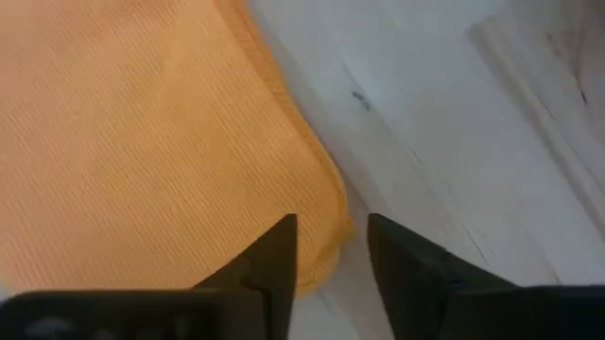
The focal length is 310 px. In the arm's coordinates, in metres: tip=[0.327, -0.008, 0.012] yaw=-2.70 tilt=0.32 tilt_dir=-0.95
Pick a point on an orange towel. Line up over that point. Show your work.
Orange towel: at (163, 154)
Spot straight below the gripper: (331, 213)
Offset right in the image: about -0.073 m
Offset up in the image: about 0.025 m
Image right, in the arm's axes = (cos(yaw), sin(yaw)) = (cos(-2.70), sin(-2.70)) = (-0.904, -0.427)
Image up, in the arm's axes = (-sin(yaw), cos(yaw)) = (0.427, -0.904)
Move = offset right * image right + offset up * image up = -0.073 * (-0.904, -0.427) + 0.025 * (0.427, -0.904) = (0.077, 0.009) m
Goal = tip + move = (0.327, -0.008) + (0.077, 0.009) = (0.404, 0.001) m
Length of the move = sqrt(0.077^2 + 0.009^2) = 0.078 m
Lined up to begin with (within 0.02 m)? 0.078 >= 0.02, so no
